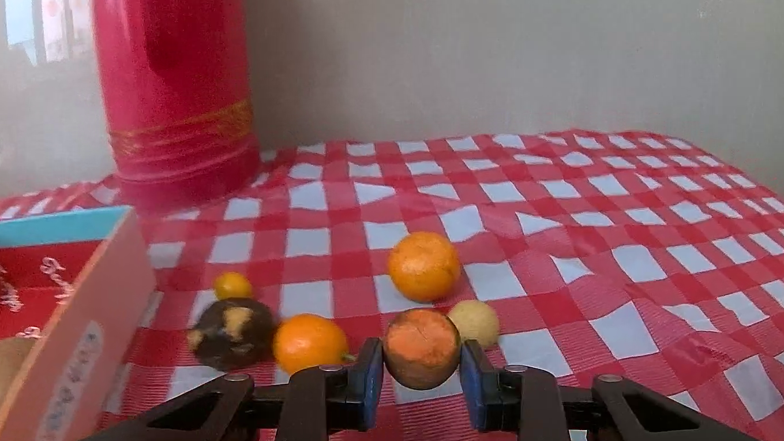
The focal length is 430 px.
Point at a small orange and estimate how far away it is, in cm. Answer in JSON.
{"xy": [424, 267], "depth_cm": 22.6}
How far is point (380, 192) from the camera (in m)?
0.340
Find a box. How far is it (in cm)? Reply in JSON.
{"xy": [65, 267], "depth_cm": 22.2}
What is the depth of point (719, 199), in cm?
37.2
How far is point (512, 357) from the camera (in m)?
0.206
